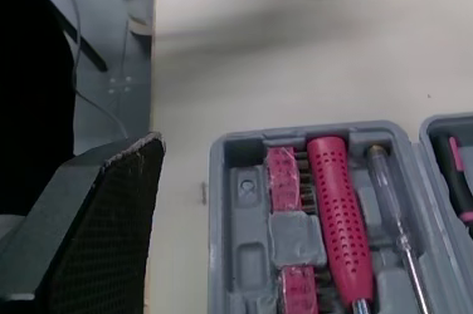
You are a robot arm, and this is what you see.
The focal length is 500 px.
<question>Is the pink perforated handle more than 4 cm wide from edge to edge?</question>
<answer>No</answer>
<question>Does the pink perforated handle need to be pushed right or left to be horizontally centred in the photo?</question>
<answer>Left</answer>
